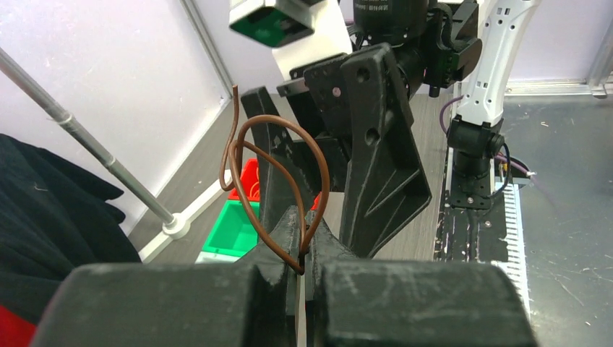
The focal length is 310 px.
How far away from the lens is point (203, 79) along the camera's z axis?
99.4 centimetres

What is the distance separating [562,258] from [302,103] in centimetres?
52.0

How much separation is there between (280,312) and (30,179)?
0.559 m

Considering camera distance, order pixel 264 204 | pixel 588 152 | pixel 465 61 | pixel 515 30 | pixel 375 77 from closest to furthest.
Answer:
pixel 375 77
pixel 264 204
pixel 465 61
pixel 515 30
pixel 588 152

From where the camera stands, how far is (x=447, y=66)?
0.861ft

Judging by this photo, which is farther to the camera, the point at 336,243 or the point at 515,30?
the point at 515,30

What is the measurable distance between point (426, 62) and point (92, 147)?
0.516m

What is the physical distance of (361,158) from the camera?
0.170 metres

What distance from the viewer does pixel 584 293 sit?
0.452m

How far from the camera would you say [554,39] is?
2.229ft

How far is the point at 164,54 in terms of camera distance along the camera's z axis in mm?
855

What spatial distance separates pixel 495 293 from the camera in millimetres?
32

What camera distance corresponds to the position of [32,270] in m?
0.283

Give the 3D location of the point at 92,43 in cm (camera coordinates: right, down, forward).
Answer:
(-47.6, -29.4, 68.9)

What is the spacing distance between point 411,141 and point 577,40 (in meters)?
0.769

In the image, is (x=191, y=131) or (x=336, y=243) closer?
(x=336, y=243)

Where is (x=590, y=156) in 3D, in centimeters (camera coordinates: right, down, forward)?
(54.7, -3.7, 59.5)

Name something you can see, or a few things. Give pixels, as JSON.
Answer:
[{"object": "thin brown cable", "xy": [324, 177]}]
